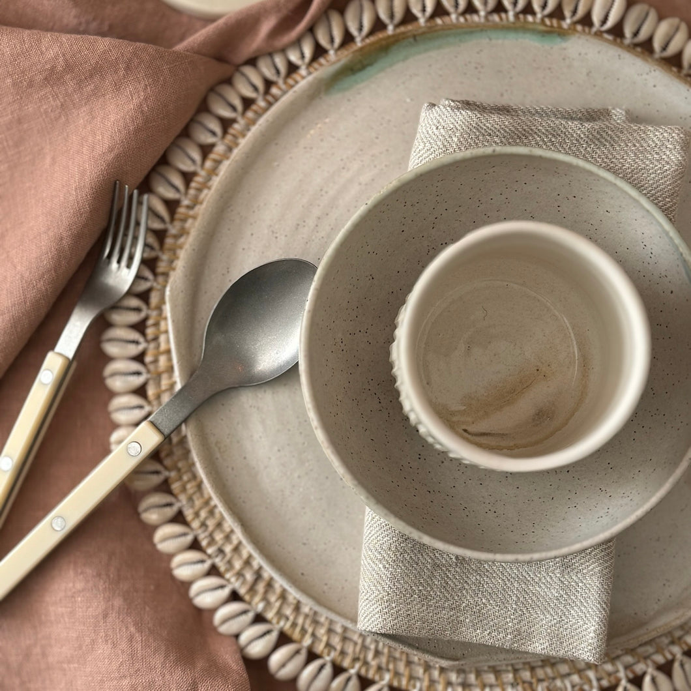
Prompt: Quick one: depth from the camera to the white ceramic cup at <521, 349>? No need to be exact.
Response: 0.36 m

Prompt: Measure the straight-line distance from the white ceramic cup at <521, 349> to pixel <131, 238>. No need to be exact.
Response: 0.16 m

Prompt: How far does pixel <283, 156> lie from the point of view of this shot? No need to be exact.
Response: 0.42 m

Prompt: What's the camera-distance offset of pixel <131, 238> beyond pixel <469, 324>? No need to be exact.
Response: 0.06 m

